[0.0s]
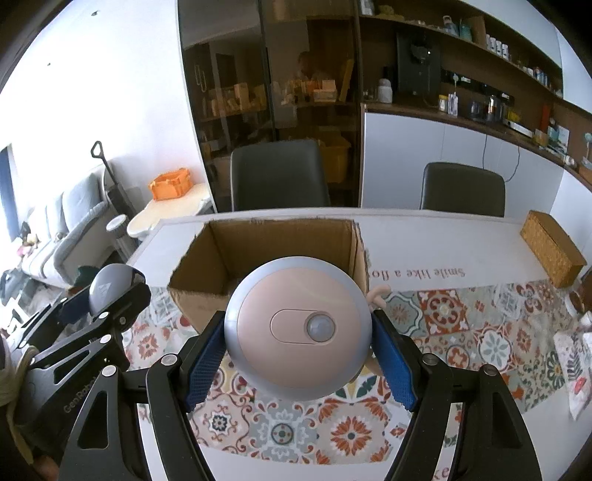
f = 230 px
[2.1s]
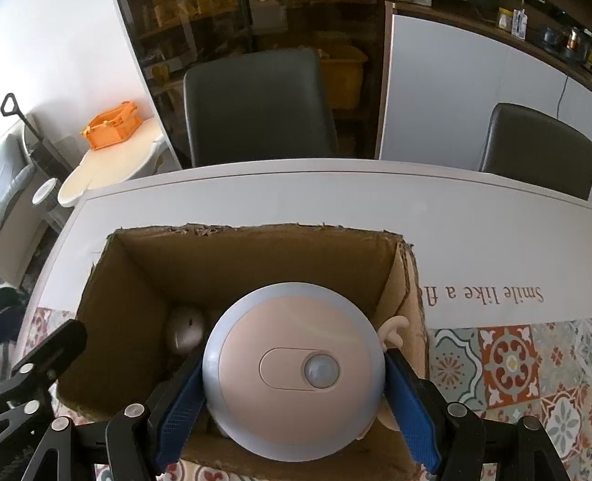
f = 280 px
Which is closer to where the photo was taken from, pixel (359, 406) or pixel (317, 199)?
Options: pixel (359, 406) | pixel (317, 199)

pixel (359, 406)

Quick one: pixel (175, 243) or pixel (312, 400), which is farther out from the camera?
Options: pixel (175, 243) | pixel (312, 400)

pixel (175, 243)

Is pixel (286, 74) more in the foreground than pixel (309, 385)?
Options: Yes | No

No

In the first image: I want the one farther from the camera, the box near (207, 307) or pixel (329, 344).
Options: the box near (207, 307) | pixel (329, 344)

the box near (207, 307)

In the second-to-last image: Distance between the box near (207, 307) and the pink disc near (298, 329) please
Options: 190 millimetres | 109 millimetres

190 millimetres

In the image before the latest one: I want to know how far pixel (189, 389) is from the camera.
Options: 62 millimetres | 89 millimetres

62 millimetres

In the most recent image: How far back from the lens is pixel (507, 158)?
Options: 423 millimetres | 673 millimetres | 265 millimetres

423 millimetres

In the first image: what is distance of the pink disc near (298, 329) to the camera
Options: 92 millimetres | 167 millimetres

92 millimetres

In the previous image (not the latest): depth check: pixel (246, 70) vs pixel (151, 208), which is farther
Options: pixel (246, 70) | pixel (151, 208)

pixel (151, 208)

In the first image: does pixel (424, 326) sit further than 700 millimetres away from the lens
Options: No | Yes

No

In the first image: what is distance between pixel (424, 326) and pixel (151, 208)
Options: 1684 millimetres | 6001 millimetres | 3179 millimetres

1684 millimetres

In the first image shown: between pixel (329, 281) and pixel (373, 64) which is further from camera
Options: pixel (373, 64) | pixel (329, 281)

pixel (373, 64)

